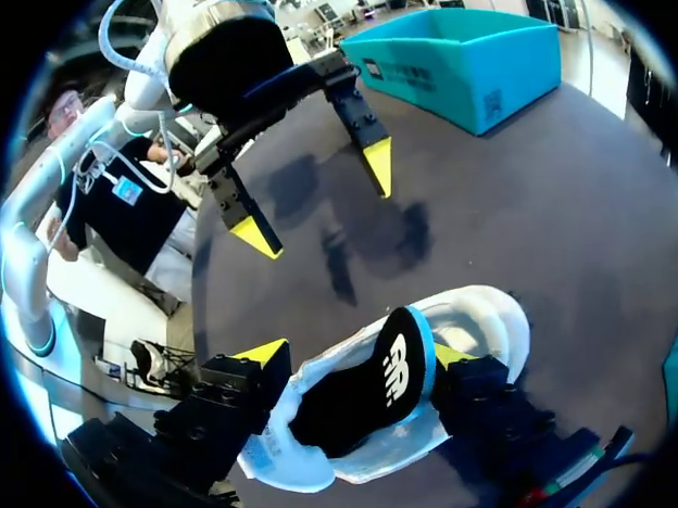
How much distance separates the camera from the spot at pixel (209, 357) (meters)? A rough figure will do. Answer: 0.35 m or so.
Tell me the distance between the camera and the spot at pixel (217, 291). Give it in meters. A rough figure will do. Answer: 0.41 m.
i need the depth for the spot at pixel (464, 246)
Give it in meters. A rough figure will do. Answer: Around 0.21 m.
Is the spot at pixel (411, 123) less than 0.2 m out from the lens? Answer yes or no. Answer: No.
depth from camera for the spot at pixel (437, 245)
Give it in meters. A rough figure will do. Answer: I'd say 0.22 m.
